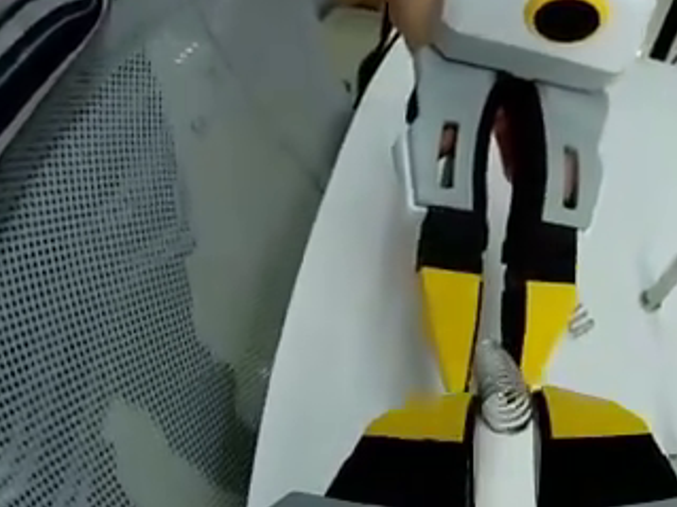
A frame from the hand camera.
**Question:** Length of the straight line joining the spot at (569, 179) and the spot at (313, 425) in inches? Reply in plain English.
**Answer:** It comes to 7 inches.

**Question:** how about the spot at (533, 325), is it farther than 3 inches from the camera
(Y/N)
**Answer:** Y

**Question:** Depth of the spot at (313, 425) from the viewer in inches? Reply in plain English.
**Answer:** Close to 9 inches.

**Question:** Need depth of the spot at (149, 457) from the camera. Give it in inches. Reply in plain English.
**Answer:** Roughly 8 inches.

